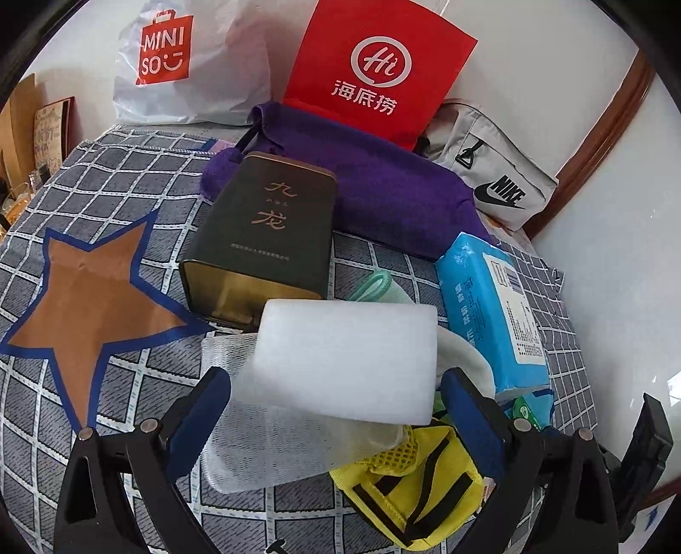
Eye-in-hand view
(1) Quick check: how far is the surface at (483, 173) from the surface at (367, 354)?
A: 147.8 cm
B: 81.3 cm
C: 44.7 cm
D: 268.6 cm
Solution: C
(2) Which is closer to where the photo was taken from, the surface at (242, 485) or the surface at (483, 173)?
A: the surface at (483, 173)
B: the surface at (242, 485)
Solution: B
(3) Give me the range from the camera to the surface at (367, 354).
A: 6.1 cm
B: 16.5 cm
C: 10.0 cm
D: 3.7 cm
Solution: C
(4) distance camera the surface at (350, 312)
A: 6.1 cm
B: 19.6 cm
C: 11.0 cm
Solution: C
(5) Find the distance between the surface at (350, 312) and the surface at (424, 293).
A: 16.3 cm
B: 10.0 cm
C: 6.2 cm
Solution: A
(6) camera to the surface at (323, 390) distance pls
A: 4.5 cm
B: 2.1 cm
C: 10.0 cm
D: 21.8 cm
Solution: C
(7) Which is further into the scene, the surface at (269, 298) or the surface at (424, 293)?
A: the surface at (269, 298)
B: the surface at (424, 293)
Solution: B
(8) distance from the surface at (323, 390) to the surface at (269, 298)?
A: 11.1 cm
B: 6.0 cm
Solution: B
